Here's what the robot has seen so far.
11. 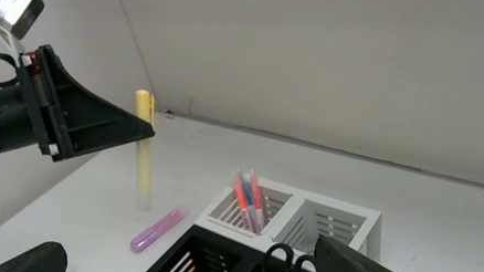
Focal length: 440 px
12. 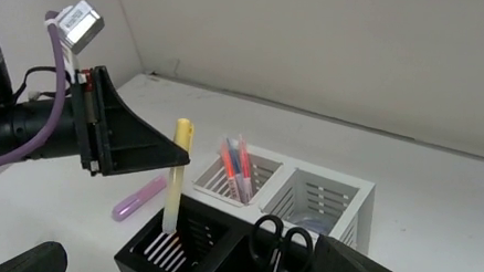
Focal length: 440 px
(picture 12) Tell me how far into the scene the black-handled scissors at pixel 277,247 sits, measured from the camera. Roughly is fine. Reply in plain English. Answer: Looks like 40 cm.
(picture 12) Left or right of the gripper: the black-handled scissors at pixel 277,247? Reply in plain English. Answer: The answer is right.
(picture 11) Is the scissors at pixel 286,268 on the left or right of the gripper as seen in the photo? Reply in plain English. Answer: Right, as far as I can tell.
